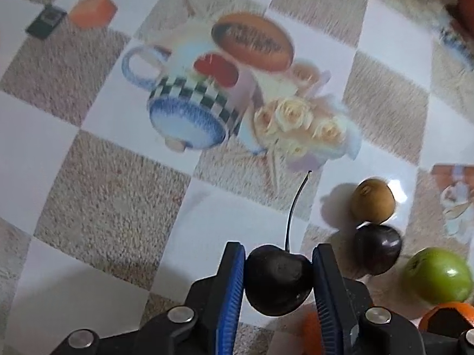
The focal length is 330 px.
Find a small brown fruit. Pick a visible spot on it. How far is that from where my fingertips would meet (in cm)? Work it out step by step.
Where the fingertips would meet: pixel (273, 251), depth ≈ 13.1 cm
Small brown fruit: pixel (371, 200), depth ≈ 17.4 cm
Forward = object depth − fingertip depth = 17.4 − 13.1 = 4.3 cm
Right of the fingertips ≈ 5.3 cm
Down from the fingertips ≈ -1.5 cm
Distance = √(forward² + right² + down²) = √(4.3² + 5.3² + (-1.5)²) = 7.0 cm
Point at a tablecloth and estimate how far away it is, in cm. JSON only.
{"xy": [14, 129], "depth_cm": 14.1}
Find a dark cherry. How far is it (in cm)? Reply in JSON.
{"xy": [277, 279], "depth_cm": 11.5}
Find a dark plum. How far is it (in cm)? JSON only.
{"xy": [376, 248], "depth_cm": 16.7}
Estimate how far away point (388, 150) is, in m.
0.209
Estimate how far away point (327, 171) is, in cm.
19.2
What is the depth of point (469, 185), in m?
0.228
